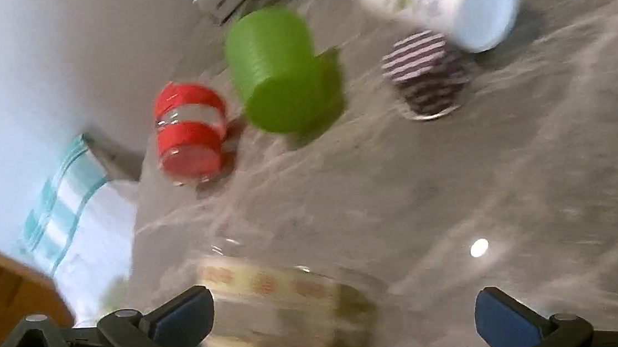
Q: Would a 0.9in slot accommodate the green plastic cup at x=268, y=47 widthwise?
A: nope
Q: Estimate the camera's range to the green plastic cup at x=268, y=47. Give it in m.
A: Depth: 0.26m.
